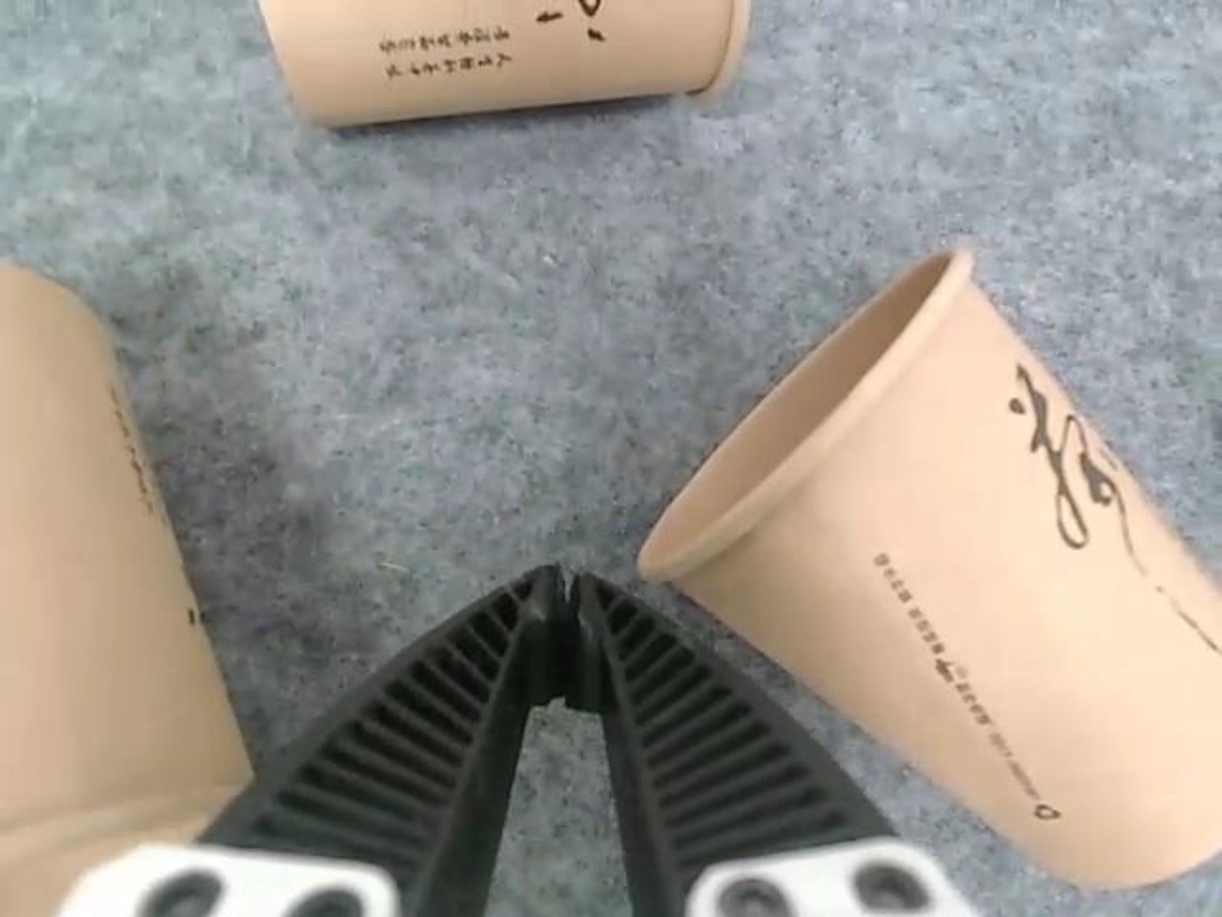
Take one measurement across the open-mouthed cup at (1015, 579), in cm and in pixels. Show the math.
True size ≈ 5.5 cm
Opposite edges: (894, 748), (1108, 451)
Apparent size = √((1108 - 894)² + (748 - 451)²) = 366 px
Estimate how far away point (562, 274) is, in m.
0.188
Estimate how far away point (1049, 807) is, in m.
0.124
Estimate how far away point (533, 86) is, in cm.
17.2
